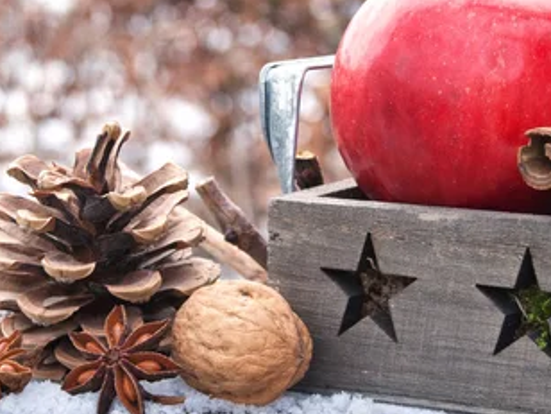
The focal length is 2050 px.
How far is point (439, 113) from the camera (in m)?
0.560
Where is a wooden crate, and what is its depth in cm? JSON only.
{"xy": [466, 307], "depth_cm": 55.5}
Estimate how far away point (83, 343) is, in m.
0.564
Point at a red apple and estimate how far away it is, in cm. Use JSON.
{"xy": [471, 83], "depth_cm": 55.6}
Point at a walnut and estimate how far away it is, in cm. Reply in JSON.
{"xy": [240, 343], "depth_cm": 54.9}
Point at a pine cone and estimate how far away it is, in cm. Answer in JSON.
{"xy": [88, 248], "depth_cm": 57.5}
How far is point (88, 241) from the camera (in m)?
0.575
